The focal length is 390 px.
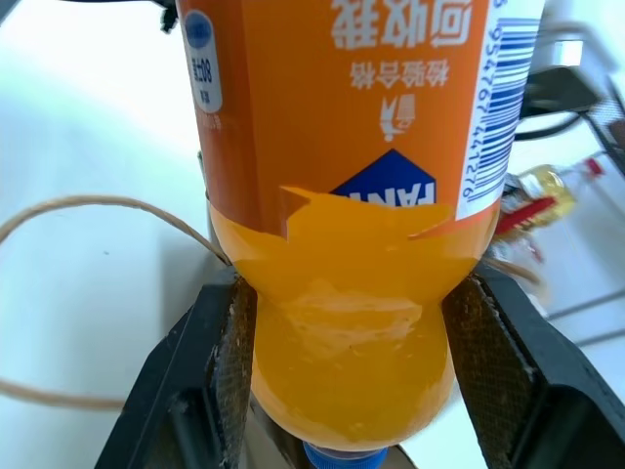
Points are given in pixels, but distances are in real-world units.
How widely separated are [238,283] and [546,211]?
24.51 inches

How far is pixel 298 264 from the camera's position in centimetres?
6.4

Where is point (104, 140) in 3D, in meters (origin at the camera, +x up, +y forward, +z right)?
(0.082, 0.331, -0.177)

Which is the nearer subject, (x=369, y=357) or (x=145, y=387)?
(x=145, y=387)

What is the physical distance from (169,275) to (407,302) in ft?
0.844

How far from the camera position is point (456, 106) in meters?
0.055

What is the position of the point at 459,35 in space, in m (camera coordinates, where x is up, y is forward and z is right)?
(0.027, 0.052, 0.021)

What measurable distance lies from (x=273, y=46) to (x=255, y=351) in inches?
2.72

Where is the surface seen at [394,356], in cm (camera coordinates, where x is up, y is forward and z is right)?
(-2.7, 8.4, 1.9)

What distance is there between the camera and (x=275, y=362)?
0.300 ft

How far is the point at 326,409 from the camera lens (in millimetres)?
92

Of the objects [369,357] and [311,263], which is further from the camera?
[369,357]

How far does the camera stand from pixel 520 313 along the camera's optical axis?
0.068 meters

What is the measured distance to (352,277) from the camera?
0.212 ft

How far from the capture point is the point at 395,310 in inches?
2.89

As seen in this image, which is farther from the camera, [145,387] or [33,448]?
[33,448]

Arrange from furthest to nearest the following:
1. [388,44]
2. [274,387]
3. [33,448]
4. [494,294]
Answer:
[33,448], [274,387], [494,294], [388,44]

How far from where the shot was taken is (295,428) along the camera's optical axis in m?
0.099

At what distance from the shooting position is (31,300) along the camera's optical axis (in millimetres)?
224

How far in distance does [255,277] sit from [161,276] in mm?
241

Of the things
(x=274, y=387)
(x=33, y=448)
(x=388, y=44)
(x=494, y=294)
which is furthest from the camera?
(x=33, y=448)

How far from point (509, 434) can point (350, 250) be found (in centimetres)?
4.2

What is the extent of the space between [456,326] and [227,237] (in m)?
0.056
